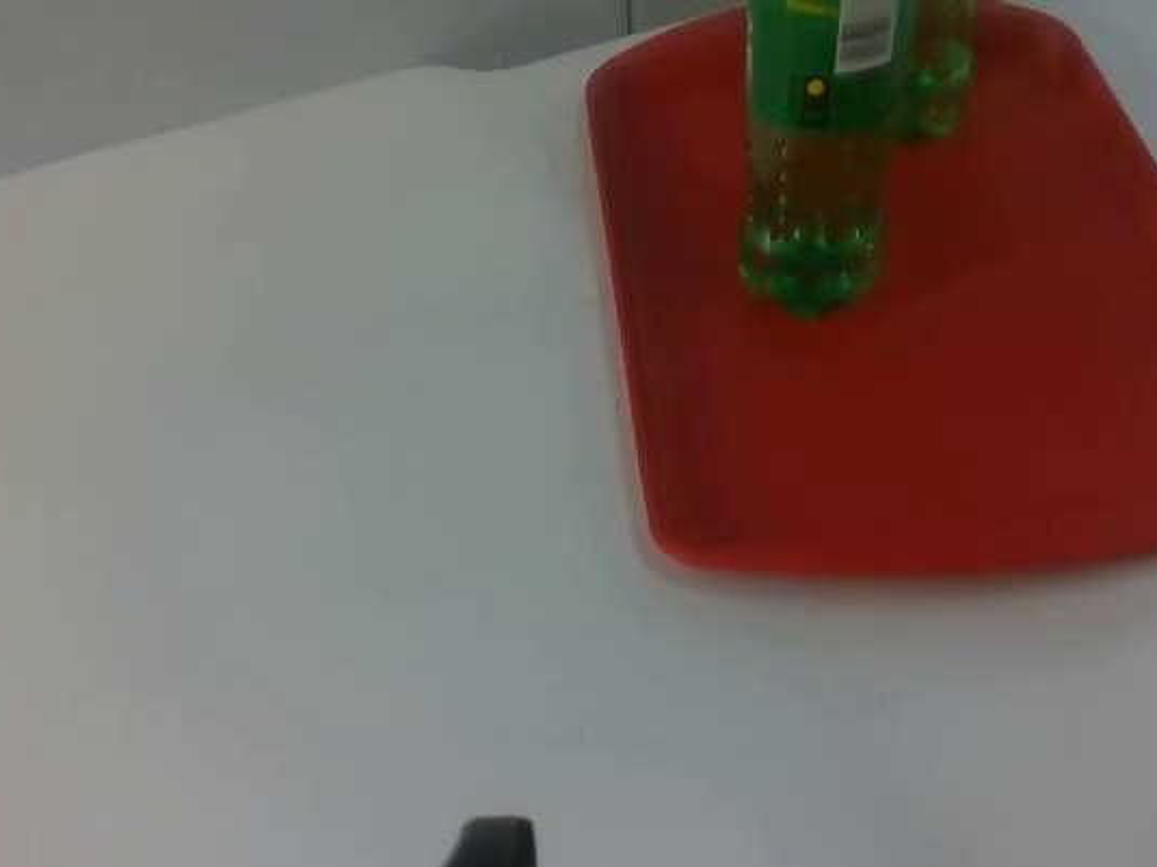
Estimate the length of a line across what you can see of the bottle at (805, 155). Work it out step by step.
Real size ≈ 5.5 cm
Edge pixels: (752, 154), (890, 159)
Apparent size = √((890 − 752)² + (159 − 154)²) = 138 px
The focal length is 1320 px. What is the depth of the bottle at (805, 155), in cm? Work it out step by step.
Depth = focal length × real size ÷ apparent size = 1320 × 5.5 ÷ 138 = 52.6 cm
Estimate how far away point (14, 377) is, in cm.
59.5
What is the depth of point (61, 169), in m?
0.698
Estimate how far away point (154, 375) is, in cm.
59.0
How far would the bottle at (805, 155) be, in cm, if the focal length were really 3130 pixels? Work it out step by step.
Depth = focal length × real size ÷ apparent size = 3130 × 5.5 ÷ 138 = 124.7 cm
